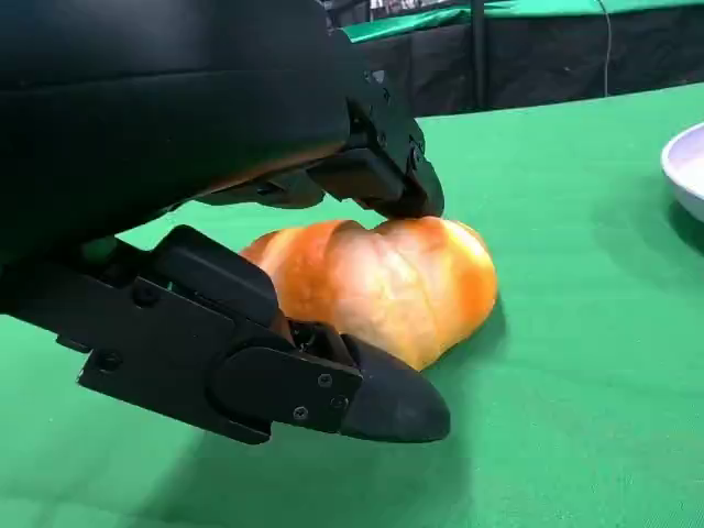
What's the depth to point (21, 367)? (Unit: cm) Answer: 20.5 cm
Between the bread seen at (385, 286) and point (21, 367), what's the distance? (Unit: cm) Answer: 18.9 cm
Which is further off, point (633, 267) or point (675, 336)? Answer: point (633, 267)
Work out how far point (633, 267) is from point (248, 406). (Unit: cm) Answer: 17.4 cm
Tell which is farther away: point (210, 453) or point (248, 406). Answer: point (210, 453)
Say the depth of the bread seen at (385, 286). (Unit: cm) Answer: 13.1 cm
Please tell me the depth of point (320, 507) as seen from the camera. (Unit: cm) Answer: 11.8 cm
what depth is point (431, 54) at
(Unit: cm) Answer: 85.4 cm
